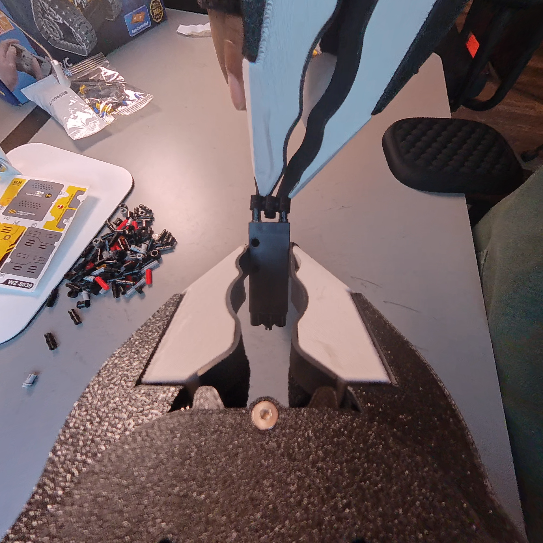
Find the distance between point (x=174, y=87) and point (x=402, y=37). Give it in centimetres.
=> 39.5 cm
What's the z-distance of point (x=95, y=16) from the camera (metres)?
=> 0.347 m
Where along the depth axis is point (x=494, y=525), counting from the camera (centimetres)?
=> 4.1 cm
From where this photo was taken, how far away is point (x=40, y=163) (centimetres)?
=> 28.3 cm
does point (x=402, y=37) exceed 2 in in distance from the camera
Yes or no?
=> Yes
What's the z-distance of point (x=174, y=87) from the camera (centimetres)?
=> 36.2 cm
